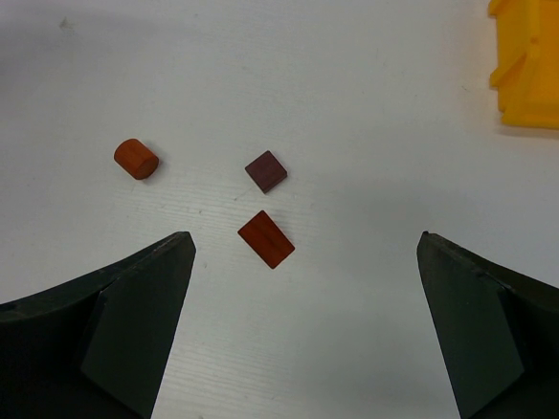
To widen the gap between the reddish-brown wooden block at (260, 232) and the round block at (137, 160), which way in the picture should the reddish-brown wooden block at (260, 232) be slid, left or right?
Right.
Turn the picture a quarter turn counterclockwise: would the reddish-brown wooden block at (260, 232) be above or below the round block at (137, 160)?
Above.
